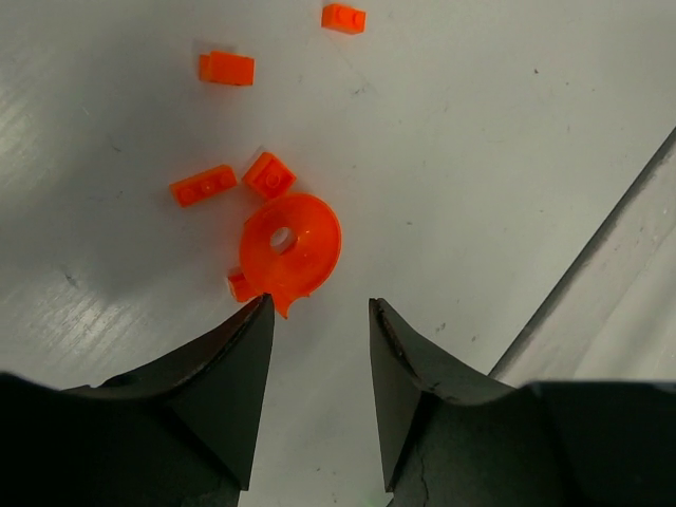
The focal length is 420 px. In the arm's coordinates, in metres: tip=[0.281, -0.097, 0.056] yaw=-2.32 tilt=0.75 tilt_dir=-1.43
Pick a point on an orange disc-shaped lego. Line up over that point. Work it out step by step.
Orange disc-shaped lego: at (289, 247)
Going straight down, the gripper lands at: (279, 272)
Error right in the image ≈ 0.009 m
Error up in the image ≈ 0.008 m
Image right, in the arm's axes = (cos(yaw), sin(yaw)) = (cos(-2.32), sin(-2.32)) = (-0.681, -0.732)
Image up, in the arm's axes = (-sin(yaw), cos(yaw)) = (0.732, -0.681)
Move = error right × image right + error up × image up = 0.009 × (-0.681, -0.732) + 0.008 × (0.732, -0.681) = (0.000, -0.012) m
New position = tip + move = (0.281, -0.097) + (0.000, -0.012) = (0.281, -0.109) m
Length of the move = √(0.000² + (-0.012)²) = 0.012 m
Lined up before moving (within 0.02 m)? 0.012 < 0.02, so yes
